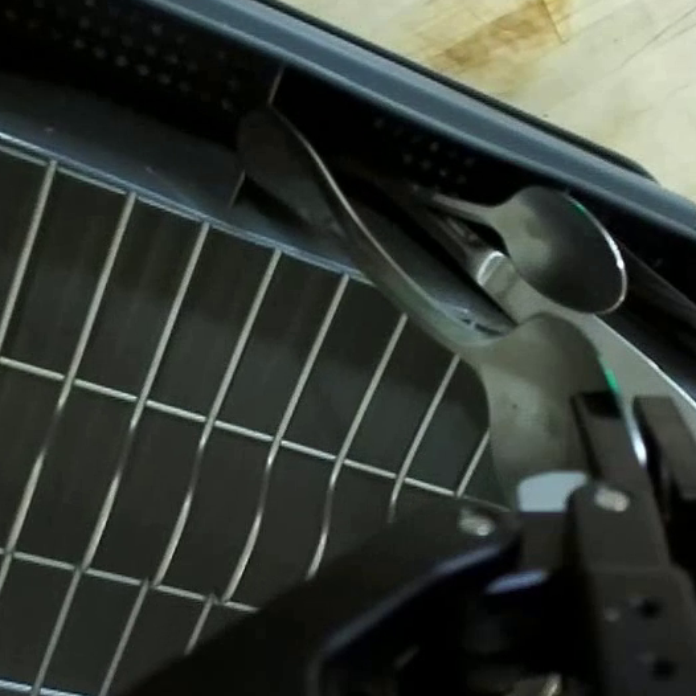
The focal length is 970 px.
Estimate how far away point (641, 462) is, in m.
0.14
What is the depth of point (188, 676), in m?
0.09
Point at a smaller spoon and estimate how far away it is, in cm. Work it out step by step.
Location: (564, 249)
Opposite edges: (510, 258), (563, 192)
Size in the image = sqrt((563 - 510)^2 + (258 - 192)^2) = 85 px
Actual size: about 2.6 cm
Depth = focal length * actual size / size in the image = 970 * 2.6 / 85 = 29.7 cm
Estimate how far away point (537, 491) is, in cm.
16.3
